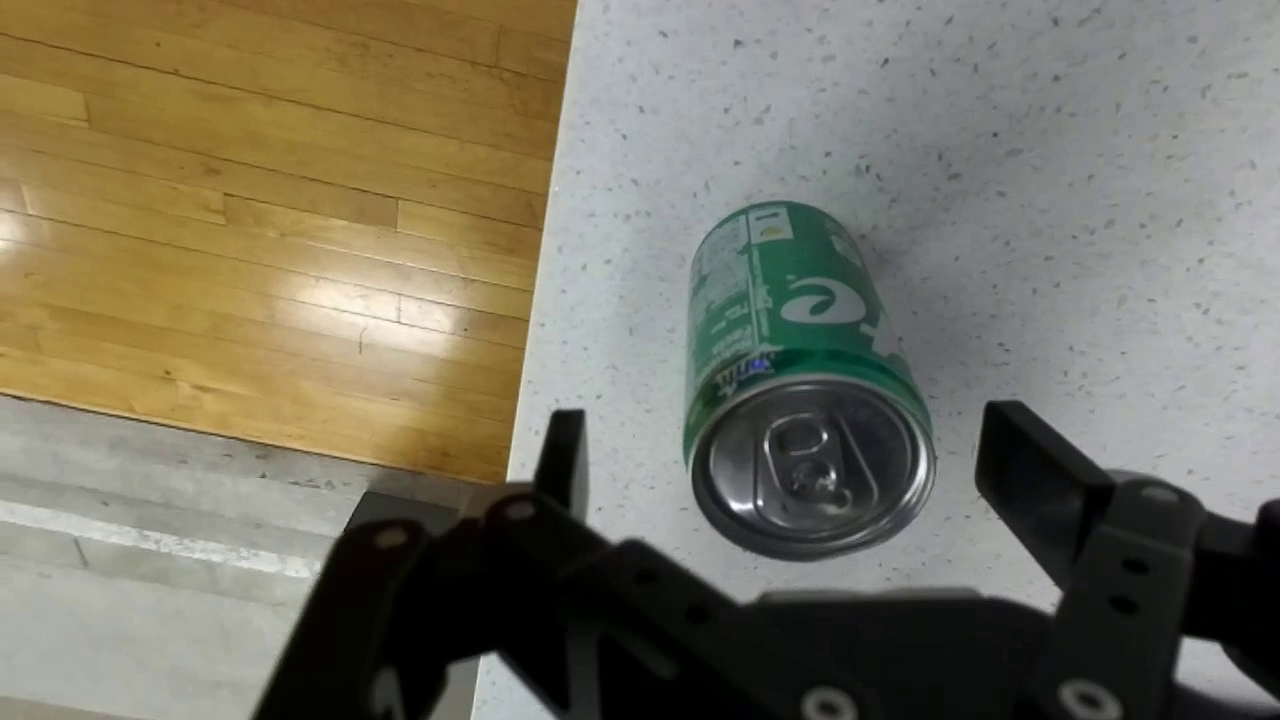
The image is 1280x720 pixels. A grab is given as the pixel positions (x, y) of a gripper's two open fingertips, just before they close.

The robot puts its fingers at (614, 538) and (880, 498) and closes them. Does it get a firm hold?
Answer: No

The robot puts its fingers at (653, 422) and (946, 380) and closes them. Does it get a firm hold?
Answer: Yes

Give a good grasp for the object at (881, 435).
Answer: [[649, 423], [953, 368]]

